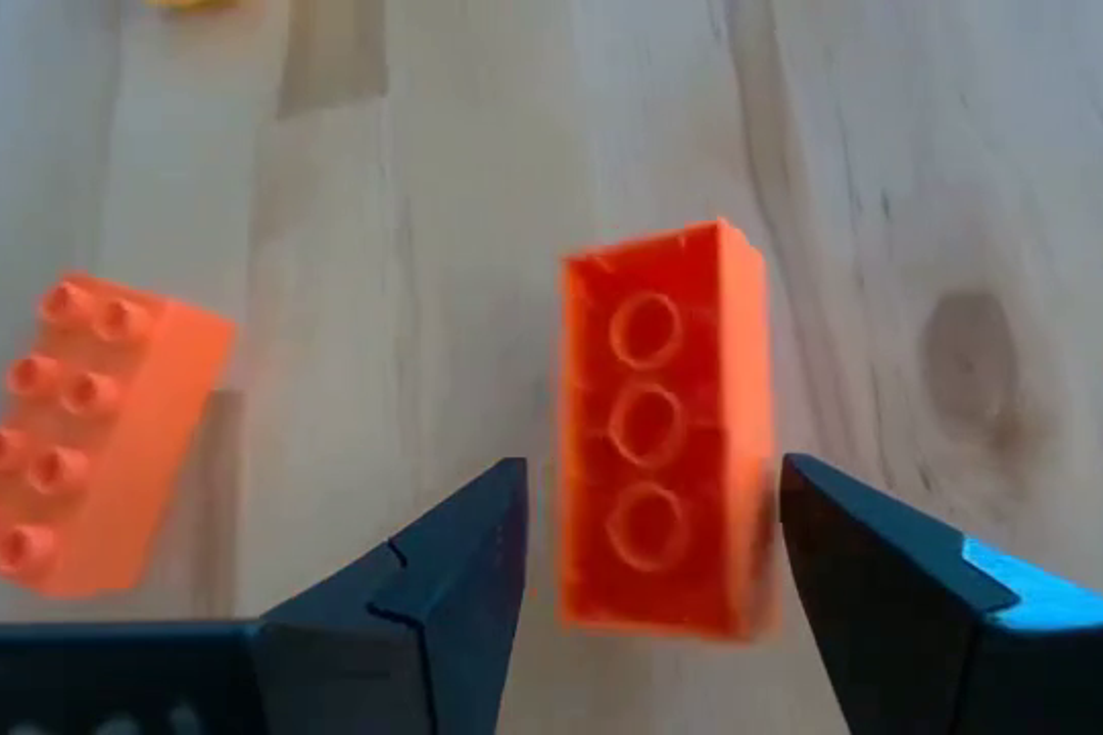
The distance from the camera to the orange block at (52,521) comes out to 12.7cm.
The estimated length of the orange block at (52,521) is 6.0cm.
